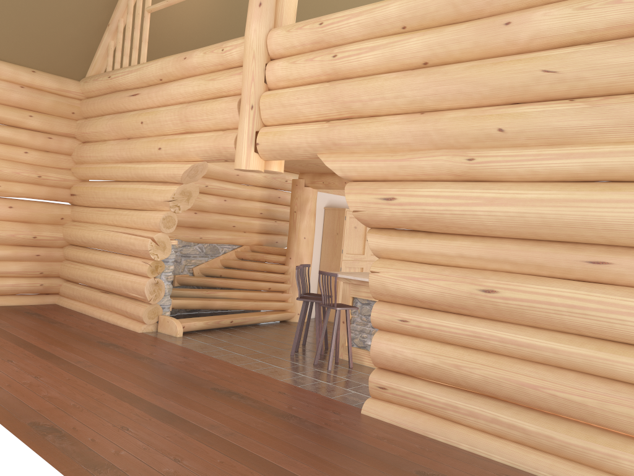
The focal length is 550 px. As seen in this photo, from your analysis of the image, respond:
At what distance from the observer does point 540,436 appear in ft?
15.2

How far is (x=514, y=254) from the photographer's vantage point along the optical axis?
4.95 metres

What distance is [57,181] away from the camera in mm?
10591

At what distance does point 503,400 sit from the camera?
16.4 feet

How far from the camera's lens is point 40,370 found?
20.6ft

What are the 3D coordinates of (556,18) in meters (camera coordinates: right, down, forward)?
(2.10, -1.92, 4.80)

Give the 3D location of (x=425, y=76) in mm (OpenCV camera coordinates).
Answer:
(1096, -1637, 5572)

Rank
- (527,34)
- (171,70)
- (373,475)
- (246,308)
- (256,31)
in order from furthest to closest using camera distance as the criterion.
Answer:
1. (246,308)
2. (171,70)
3. (256,31)
4. (527,34)
5. (373,475)

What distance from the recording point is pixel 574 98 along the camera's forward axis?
15.7 ft

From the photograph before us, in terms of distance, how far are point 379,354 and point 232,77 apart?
437 centimetres

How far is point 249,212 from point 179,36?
388 centimetres

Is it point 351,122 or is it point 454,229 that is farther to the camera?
point 351,122

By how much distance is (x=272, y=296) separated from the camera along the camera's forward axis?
433 inches

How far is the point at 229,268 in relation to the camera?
11.6 m

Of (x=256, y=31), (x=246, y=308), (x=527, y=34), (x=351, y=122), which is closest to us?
(x=527, y=34)

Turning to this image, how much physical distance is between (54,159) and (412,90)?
7.78 metres

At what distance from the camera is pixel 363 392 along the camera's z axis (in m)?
6.53

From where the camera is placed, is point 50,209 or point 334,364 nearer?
point 334,364

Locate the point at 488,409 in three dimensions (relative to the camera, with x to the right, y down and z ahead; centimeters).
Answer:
(155, 155, 496)

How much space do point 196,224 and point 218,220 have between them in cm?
51

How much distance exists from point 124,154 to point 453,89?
20.4 ft

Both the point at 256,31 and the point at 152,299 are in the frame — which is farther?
the point at 152,299

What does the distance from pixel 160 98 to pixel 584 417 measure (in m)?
7.49
